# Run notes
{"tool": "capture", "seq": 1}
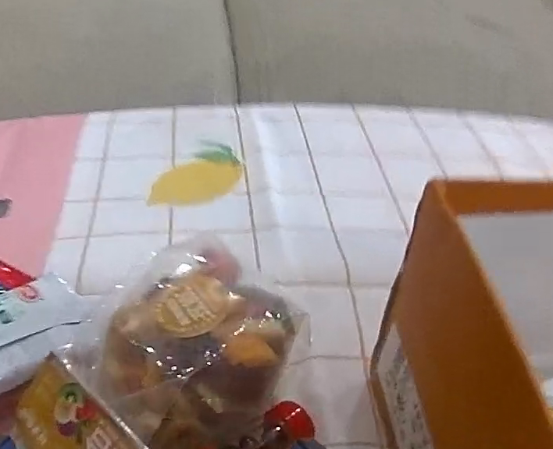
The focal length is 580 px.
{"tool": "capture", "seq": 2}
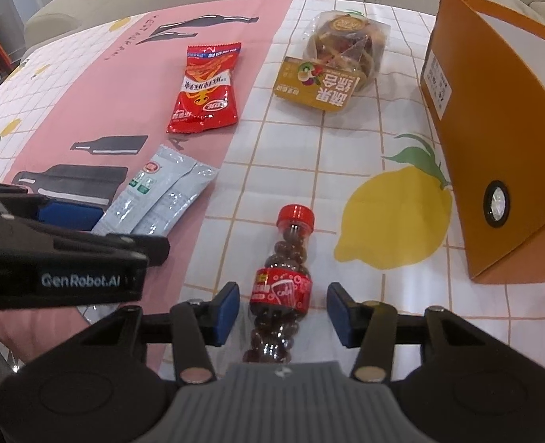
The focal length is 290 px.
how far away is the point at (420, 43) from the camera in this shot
30.4cm
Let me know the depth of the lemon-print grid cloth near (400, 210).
18.7cm
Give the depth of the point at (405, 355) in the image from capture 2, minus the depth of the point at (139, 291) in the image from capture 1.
-9.3cm
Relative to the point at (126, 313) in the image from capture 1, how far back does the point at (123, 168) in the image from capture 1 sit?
16.7cm
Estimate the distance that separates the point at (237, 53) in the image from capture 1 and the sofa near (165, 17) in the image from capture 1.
10.8cm
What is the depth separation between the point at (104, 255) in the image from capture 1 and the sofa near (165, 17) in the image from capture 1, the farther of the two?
29.4cm
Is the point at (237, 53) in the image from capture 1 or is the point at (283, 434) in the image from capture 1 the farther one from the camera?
the point at (237, 53) in the image from capture 1
